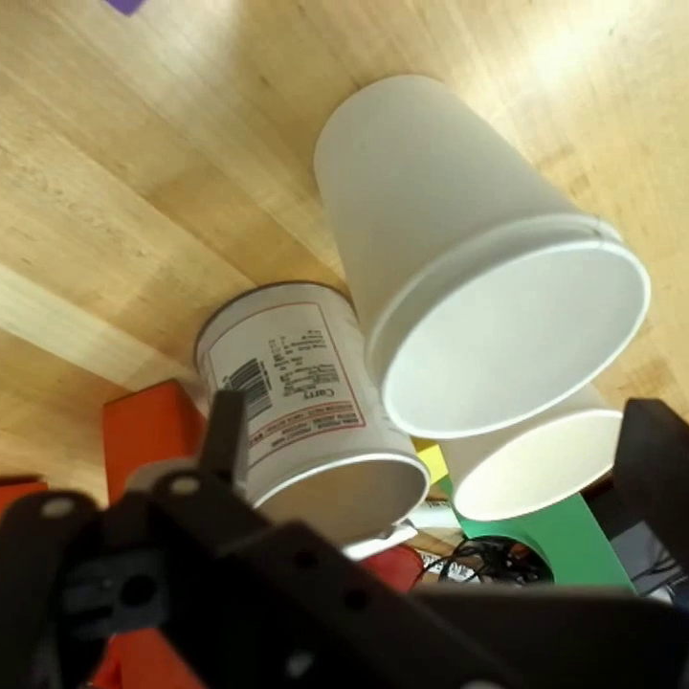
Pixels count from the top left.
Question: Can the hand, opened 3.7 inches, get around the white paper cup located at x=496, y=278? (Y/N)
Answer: Y.

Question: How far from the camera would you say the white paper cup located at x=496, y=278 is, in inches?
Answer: About 7 inches.

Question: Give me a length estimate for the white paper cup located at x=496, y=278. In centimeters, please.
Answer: About 12 centimeters.

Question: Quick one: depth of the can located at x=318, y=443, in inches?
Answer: About 9 inches.

